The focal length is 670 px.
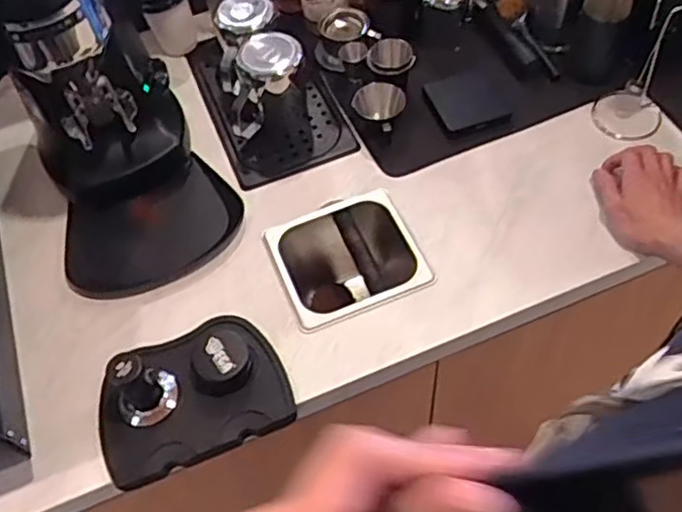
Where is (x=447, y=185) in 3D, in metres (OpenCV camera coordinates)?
(0.137, -0.091, 0.865)

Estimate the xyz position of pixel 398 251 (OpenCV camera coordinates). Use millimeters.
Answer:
(82, -7, 957)

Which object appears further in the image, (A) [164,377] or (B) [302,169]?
(B) [302,169]

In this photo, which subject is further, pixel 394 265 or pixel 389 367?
pixel 394 265

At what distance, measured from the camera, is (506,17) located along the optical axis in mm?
984

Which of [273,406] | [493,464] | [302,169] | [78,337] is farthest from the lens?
[302,169]

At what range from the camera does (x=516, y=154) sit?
0.885 m

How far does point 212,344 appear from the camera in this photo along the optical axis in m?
0.726

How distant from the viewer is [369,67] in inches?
35.78

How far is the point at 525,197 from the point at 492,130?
0.371 ft

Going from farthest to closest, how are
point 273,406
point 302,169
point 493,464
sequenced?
1. point 302,169
2. point 273,406
3. point 493,464

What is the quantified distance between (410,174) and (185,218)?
0.987 ft

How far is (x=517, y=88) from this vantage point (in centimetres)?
93.3

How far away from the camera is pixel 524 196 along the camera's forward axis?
85.4 cm

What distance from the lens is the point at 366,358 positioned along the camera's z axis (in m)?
0.740

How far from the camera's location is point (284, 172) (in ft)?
2.967

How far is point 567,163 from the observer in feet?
2.852

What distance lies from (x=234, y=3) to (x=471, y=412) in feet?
2.272

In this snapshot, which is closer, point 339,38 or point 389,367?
point 389,367

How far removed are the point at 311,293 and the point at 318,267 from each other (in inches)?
1.60

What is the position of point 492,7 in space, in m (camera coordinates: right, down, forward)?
(0.224, -0.366, 0.984)

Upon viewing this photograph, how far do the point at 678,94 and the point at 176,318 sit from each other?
26.68 inches

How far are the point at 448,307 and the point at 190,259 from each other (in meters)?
0.327
